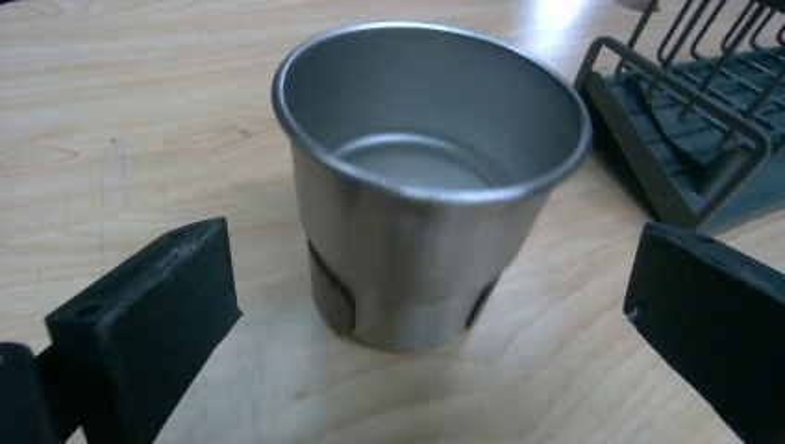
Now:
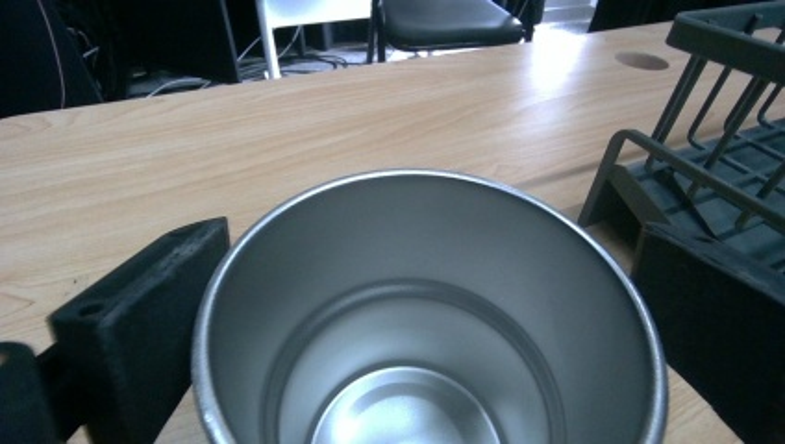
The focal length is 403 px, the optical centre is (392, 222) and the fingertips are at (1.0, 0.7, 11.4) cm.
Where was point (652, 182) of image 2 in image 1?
[621, 88]
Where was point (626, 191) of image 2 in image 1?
[598, 96]
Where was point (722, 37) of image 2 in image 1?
out of view
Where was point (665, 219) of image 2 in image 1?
[628, 119]
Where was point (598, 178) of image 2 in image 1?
[577, 83]
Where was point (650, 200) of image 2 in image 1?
[617, 104]
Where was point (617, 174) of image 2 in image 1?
[592, 80]
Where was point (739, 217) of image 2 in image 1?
[689, 119]
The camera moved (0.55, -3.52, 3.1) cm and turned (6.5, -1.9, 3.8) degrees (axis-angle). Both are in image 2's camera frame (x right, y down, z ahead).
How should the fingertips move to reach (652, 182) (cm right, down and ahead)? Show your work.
Same point in image 1: (621, 88)
Lens distortion: small
With the camera's turn undone = (621, 88) rotated by (-6.5, 1.9, -3.8) degrees = (623, 120)
Parallax in y = 120 - 182 = -62 px
Pixels from centre = 120 - 222 = -102 px
Depth = (focal length * move down - pixels from centre * move ahead) / parallax = (403 * (-3.52) - (-102) * 3.1) / (-62) = (-1418.56 - (-316.2)) / (-62) = -1102.36 / (-62) = 17.8 cm
Right of the camera = (x - centre x) * depth / focal length = (652 - 392) * 17.8 / 403 = 11.5 cm
Down from the camera = (y - centre y) * depth / focal length = (182 - 222) * 17.8 / 403 = -1.8 cm
Offset = (right, down, depth) - fingertips = (11.5, -1.8, 17.8) - (1.0, 0.7, 11.4) = (10.5, -2.5, 6.4) cm
Between the fingers? no
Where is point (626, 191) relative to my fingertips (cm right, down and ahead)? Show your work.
Same point in image 1: (598, 96)
Lens distortion: small
With the camera's turn undone = (598, 96) rotated by (-6.5, 1.9, -3.8) degrees = (601, 129)
Parallax in y = 129 - 191 = -62 px
Pixels from centre = 129 - 222 = -93 px
Depth = (focal length * move down - pixels from centre * move ahead) / parallax = (403 * (-3.52) - (-93) * 3.1) / (-62) = (-1418.56 - (-288.3)) / (-62) = -1130.26 / (-62) = 18.2 cm
Right of the camera = (x - centre x) * depth / focal length = (626 - 392) * 18.2 / 403 = 10.6 cm
Down from the camera = (y - centre y) * depth / focal length = (191 - 222) * 18.2 / 403 = -1.4 cm
Offset = (right, down, depth) - fingertips = (10.6, -1.4, 18.2) - (1.0, 0.7, 11.4) = (9.6, -2.1, 6.8) cm
Between the fingers? no
